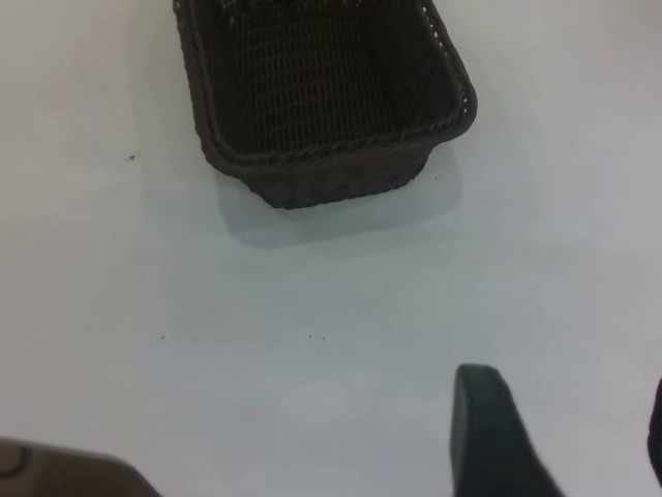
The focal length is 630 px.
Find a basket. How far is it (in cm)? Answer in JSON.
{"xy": [327, 98], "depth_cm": 56.6}
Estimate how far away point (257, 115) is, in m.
0.555
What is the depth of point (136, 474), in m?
0.413
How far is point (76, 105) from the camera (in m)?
0.573
